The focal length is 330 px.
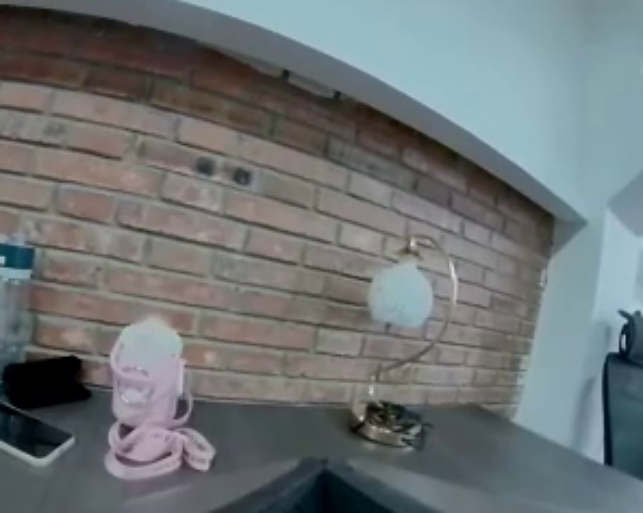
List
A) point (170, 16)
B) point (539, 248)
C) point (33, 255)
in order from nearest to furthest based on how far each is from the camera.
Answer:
point (33, 255) < point (170, 16) < point (539, 248)

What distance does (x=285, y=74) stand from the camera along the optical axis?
65.3 centimetres

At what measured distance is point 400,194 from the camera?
2.521 feet

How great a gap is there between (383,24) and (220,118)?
0.368 meters

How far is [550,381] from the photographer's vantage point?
35.58 inches

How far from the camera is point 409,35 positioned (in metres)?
0.615

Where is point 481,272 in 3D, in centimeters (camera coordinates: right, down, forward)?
(45.6, 3.9, 88.3)

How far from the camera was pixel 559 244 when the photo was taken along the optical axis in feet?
3.304

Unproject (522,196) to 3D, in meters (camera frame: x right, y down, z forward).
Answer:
(0.639, -0.204, 0.959)

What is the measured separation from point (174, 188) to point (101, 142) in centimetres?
15.9

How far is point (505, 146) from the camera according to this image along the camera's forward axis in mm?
728

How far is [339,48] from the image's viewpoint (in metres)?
0.551

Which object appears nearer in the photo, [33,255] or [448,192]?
[33,255]

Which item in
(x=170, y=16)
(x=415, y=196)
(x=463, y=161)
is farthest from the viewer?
(x=463, y=161)

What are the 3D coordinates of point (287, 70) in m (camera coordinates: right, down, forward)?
(-0.070, -0.391, 0.653)

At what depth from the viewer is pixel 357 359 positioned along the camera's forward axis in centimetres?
71.7

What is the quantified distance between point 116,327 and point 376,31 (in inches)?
28.96

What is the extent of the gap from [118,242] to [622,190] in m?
1.359

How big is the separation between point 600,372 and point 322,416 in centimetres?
97.7

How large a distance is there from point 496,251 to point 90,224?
1.005 metres

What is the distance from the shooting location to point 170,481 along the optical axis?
0.315m

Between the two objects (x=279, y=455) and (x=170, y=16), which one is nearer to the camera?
(x=279, y=455)
